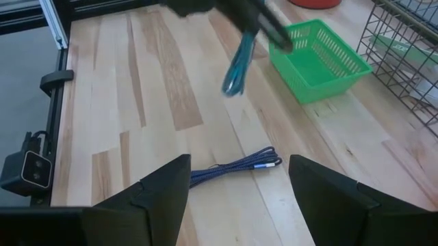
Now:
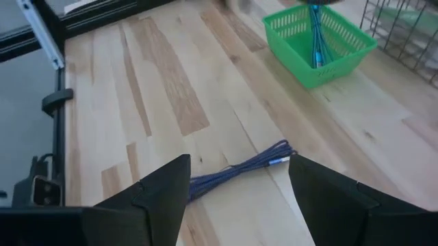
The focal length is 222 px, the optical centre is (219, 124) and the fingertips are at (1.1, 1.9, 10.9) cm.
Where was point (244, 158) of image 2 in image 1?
[231, 159]
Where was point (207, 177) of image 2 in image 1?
[194, 172]
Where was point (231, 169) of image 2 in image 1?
[218, 168]
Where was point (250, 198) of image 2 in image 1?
[232, 197]
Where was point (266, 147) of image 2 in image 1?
[253, 151]
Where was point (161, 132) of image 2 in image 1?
[155, 125]
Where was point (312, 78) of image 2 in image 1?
[307, 94]
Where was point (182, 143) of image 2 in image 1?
[174, 137]
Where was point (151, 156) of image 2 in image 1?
[143, 147]
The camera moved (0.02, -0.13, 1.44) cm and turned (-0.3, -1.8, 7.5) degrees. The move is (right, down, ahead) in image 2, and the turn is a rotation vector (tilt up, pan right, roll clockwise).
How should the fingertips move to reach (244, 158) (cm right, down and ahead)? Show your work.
In image 1: (231, 159)
Lens distortion: small
With the camera's turn undone = (231, 159) rotated by (0.3, 1.8, -7.5) degrees = (242, 156)
Parallax in x = 242 − 244 = -2 px, too small to triangulate
Estimated depth ≈ 30.8 cm
Right of the camera = (x − centre x) × depth ÷ focal length = (244 − 219) × 30.8 ÷ 222 = 3.5 cm
Down from the camera = (y − centre y) × depth ÷ focal length = (158 − 124) × 30.8 ÷ 222 = 4.7 cm
From the fingertips = (right, down, depth) − fingertips = (3.5, 4.7, 30.8) − (1.1, 1.9, 10.9) = (2.4, 2.8, 19.9) cm
Would the fingertips close on that exact spot? no
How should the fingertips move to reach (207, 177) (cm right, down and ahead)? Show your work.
In image 1: (194, 172)
Lens distortion: small
With the camera's turn undone = (194, 172) rotated by (0.3, 1.8, -7.5) degrees = (207, 173)
Parallax in y = 173 − 177 = -4 px, too small to triangulate
Estimated depth ≈ 28.7 cm
Right of the camera = (x − centre x) × depth ÷ focal length = (207 − 219) × 28.7 ÷ 222 = -1.6 cm
Down from the camera = (y − centre y) × depth ÷ focal length = (177 − 124) × 28.7 ÷ 222 = 6.9 cm
From the fingertips = (right, down, depth) − fingertips = (-1.6, 6.9, 28.7) − (1.1, 1.9, 10.9) = (-2.7, 5.0, 17.8) cm
Would the fingertips close on that exact spot? no
